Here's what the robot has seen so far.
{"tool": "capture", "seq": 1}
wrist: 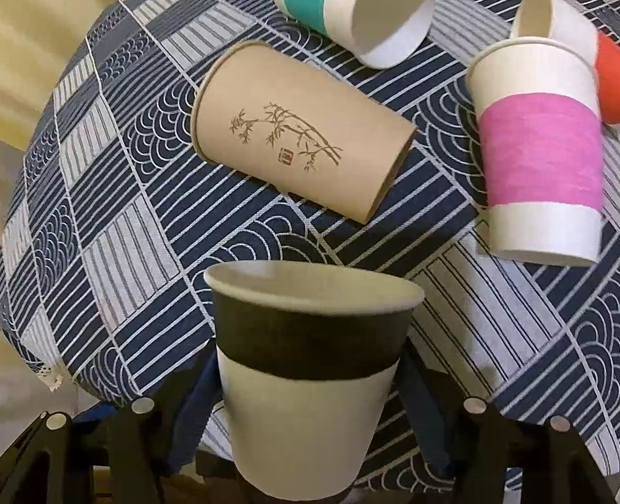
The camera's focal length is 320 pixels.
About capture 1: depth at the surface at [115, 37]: 268 mm
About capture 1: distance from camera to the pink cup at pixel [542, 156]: 92 mm
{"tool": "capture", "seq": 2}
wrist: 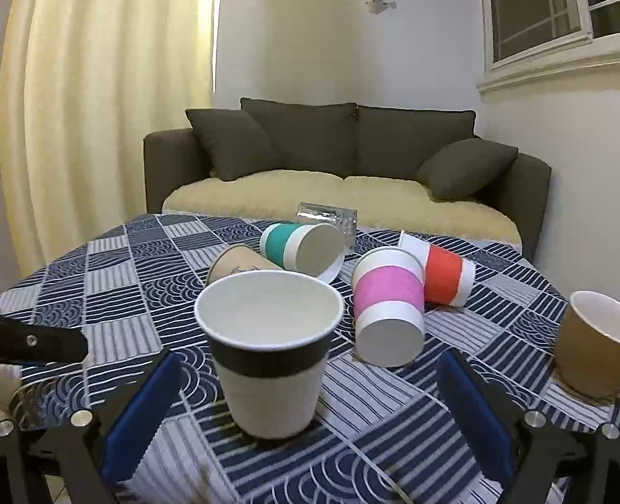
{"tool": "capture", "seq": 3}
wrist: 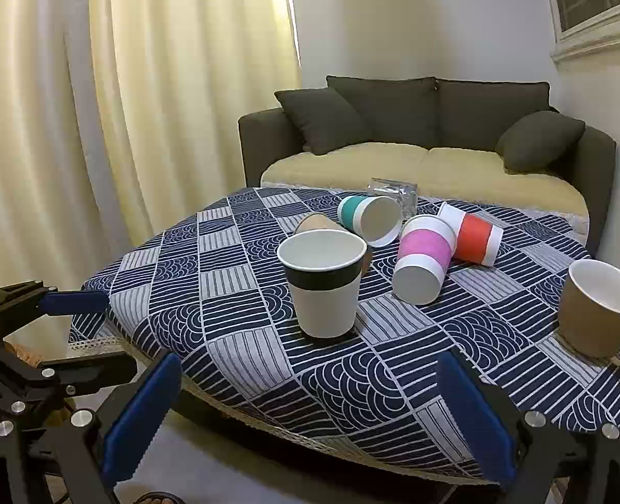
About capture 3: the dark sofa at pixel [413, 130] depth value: 1303 mm
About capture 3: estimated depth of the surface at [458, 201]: 595 mm
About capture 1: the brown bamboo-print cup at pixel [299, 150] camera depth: 118 mm
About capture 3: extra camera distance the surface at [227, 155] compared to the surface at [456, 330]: 1070 mm
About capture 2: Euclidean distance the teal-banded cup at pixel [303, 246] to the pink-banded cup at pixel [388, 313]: 140 mm
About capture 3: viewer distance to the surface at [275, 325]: 323 mm
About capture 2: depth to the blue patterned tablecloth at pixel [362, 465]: 151 mm
